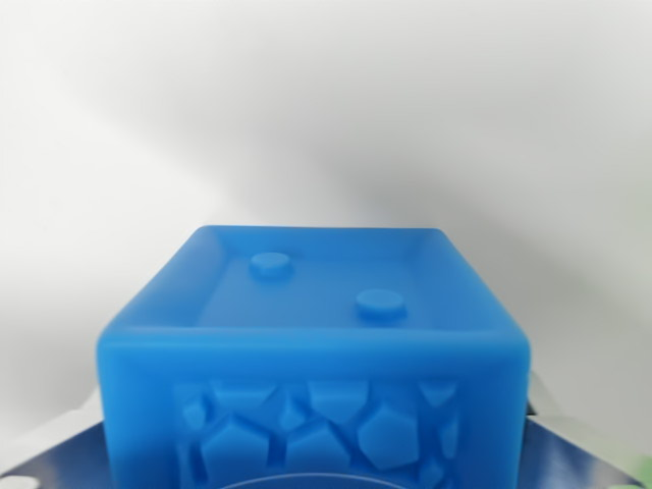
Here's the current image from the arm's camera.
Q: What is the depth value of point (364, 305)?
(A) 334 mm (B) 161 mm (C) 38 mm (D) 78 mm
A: D
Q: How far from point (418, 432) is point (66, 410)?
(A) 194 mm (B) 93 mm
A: B
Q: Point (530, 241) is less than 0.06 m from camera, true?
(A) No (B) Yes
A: A
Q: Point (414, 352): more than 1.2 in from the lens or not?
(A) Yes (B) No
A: A
